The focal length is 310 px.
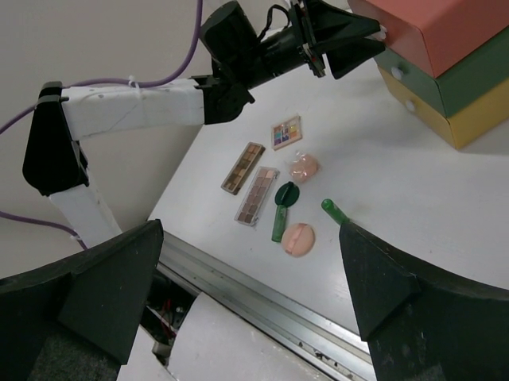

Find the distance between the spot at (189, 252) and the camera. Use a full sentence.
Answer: From the viewpoint of this photo, the spot at (189, 252) is 0.693 meters away.
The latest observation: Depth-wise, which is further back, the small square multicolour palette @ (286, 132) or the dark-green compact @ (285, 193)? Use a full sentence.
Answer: Comparing how far the small square multicolour palette @ (286, 132) and the dark-green compact @ (285, 193) are from the camera, the farther is the small square multicolour palette.
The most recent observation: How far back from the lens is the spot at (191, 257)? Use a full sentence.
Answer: The camera is separated from the spot at (191, 257) by 0.682 meters.
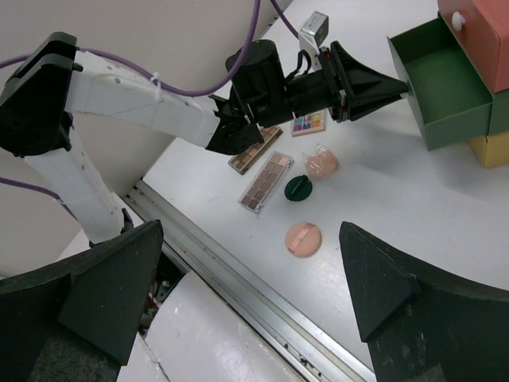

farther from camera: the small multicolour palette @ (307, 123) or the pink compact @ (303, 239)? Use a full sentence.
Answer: Between the small multicolour palette @ (307, 123) and the pink compact @ (303, 239), the greater distance from the camera belongs to the small multicolour palette.
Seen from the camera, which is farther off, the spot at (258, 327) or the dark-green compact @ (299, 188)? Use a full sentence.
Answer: Of the two, the spot at (258, 327) and the dark-green compact @ (299, 188), the farther is the dark-green compact @ (299, 188).
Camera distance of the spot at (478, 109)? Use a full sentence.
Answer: Measured from the camera, the spot at (478, 109) is 0.347 meters away.
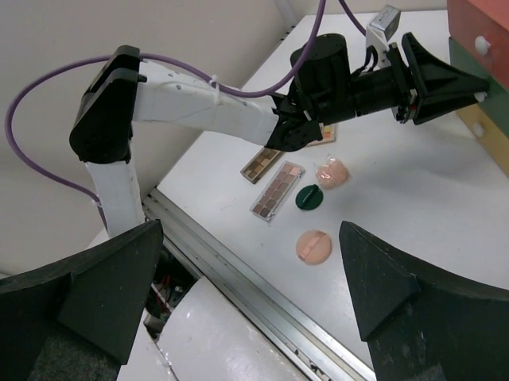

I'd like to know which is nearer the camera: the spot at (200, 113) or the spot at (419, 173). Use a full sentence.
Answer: Of the spot at (200, 113) and the spot at (419, 173), nearest the camera position is the spot at (200, 113).
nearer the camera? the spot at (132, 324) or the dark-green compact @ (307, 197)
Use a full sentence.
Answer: For the spot at (132, 324) versus the dark-green compact @ (307, 197), closer to the camera is the spot at (132, 324).
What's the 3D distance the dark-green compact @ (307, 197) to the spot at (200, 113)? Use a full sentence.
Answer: The estimated distance from the spot at (200, 113) to the dark-green compact @ (307, 197) is 0.272 meters.
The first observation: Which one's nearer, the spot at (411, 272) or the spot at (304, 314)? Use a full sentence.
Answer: The spot at (411, 272) and the spot at (304, 314) differ in depth, and the closer of them is the spot at (411, 272).
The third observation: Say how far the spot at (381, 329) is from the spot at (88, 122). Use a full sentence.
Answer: The segment joining the spot at (381, 329) and the spot at (88, 122) has a length of 0.351 meters.
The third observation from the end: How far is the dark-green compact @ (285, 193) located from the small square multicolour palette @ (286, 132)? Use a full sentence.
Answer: Between the dark-green compact @ (285, 193) and the small square multicolour palette @ (286, 132), the distance is 0.166 meters.
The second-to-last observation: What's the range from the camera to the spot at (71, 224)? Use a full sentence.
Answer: The depth of the spot at (71, 224) is 0.794 meters.
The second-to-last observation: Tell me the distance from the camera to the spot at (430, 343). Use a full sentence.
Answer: Seen from the camera, the spot at (430, 343) lies at a depth of 0.070 meters.
